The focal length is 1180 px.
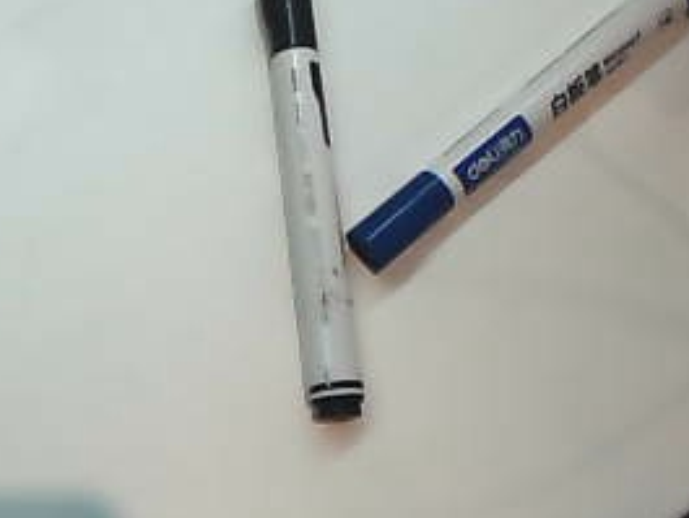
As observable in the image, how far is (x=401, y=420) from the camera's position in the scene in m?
0.348

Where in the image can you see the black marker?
(310, 199)

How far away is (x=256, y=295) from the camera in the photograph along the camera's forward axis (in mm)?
353

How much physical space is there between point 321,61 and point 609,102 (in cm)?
9.2

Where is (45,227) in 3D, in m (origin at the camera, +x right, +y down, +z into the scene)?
(-0.090, -0.009, 0.350)

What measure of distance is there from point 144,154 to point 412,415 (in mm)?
112

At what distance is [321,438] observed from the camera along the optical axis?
0.343 meters

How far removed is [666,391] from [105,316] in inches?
6.50

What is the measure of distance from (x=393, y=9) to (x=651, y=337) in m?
0.129

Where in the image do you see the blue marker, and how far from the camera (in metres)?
[518,123], 0.365 metres

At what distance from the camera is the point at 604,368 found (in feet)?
1.186

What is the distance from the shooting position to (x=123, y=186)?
357 millimetres

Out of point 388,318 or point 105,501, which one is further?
point 388,318

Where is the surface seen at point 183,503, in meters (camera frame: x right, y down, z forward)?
(-0.045, 0.069, 0.333)

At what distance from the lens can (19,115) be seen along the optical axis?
35.9 centimetres

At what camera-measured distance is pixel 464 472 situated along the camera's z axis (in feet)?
1.136

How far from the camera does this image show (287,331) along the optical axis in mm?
351
